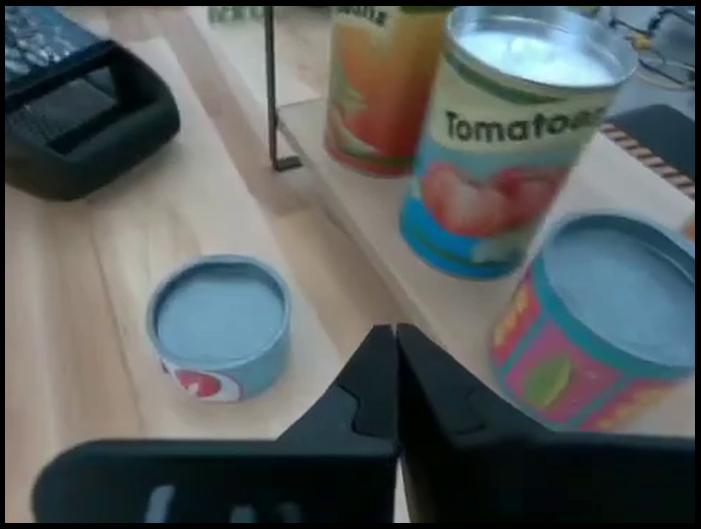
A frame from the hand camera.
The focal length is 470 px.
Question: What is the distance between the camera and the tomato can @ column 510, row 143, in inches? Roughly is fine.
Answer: 6in.

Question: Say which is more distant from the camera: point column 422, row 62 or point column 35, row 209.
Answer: Point column 35, row 209.

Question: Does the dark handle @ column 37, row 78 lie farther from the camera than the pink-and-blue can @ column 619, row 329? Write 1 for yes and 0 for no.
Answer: 1

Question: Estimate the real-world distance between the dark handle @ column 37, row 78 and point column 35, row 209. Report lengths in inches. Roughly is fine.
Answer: 3in.

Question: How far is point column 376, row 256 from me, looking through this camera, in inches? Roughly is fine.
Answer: 9in.

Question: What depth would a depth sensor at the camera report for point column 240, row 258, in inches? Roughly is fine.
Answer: 9in.

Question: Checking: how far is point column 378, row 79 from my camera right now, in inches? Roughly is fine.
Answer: 9in.

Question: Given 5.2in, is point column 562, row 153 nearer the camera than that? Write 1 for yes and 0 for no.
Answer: 0

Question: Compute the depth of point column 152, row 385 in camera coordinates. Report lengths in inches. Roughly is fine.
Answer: 9in.

